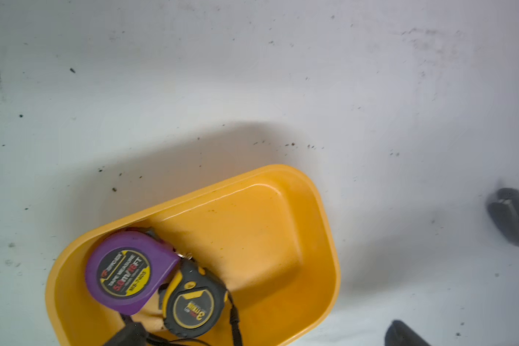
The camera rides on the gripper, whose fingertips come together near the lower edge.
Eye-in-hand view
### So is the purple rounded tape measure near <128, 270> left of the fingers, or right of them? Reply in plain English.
Aligning the TCP with the purple rounded tape measure near <128, 270> requires a shift to the left.

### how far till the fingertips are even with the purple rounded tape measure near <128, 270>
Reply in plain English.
The remaining forward travel before the fingers are even with the purple rounded tape measure near <128, 270> is 11.1 cm.

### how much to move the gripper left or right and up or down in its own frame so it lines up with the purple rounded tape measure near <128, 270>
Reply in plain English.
To line the gripper up with the purple rounded tape measure near <128, 270> in its own frame, it should move 12.5 cm to the left and 7.3 cm down.

